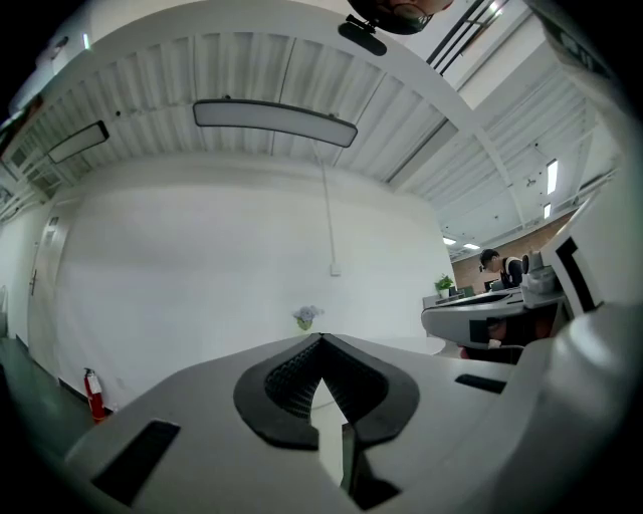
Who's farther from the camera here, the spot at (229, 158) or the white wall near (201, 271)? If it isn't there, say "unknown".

the spot at (229, 158)

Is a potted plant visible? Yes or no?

yes

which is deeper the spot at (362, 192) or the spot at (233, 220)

the spot at (362, 192)

